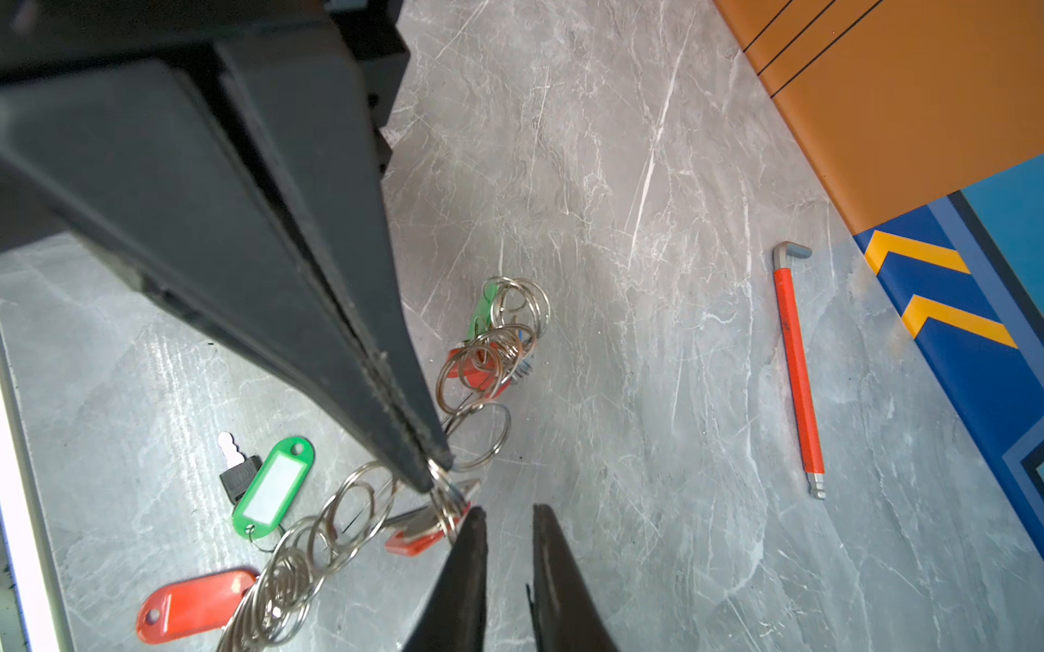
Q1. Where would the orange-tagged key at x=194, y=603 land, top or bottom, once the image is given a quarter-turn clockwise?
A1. top

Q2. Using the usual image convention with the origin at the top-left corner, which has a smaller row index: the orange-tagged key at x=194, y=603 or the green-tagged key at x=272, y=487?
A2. the green-tagged key

